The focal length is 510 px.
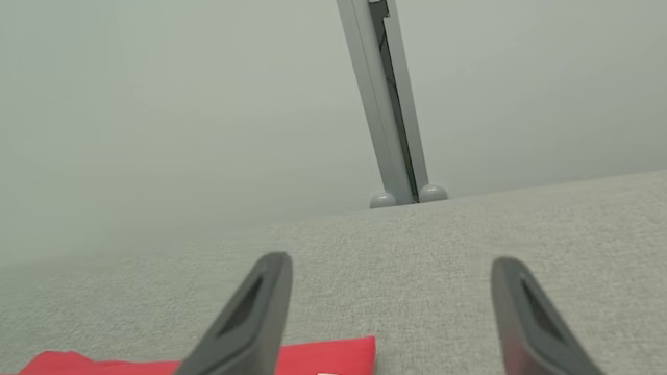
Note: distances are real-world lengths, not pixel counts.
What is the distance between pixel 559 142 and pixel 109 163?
0.641 metres

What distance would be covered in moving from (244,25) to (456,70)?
0.872ft

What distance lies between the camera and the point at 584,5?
0.555 metres

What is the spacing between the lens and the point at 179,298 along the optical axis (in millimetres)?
353

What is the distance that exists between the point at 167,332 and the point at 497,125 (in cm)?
48.0

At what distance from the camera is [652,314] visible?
0.724 feet

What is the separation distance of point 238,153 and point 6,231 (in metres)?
0.467

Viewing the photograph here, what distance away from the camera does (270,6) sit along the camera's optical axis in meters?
0.642

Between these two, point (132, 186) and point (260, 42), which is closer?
point (260, 42)

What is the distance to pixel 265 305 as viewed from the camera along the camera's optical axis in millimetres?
90

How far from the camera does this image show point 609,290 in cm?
24.3

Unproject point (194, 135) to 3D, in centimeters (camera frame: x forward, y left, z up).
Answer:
(74.5, 19.1, 7.0)

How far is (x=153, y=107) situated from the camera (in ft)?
2.427

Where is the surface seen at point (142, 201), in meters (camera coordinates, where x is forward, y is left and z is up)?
(0.820, 0.292, -0.023)

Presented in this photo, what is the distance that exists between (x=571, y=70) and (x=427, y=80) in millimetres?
172

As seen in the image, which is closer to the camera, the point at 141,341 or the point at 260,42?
the point at 141,341

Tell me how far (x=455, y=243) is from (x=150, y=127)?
1.817ft

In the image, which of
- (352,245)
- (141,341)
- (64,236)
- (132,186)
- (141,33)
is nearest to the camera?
(141,341)

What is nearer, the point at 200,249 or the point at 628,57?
the point at 200,249

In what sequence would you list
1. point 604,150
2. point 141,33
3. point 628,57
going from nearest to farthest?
1. point 628,57
2. point 604,150
3. point 141,33

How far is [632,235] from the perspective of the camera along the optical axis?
0.283m

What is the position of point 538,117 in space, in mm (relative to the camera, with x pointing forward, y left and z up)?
(622, -256, 90)

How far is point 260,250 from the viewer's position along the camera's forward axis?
0.400 metres
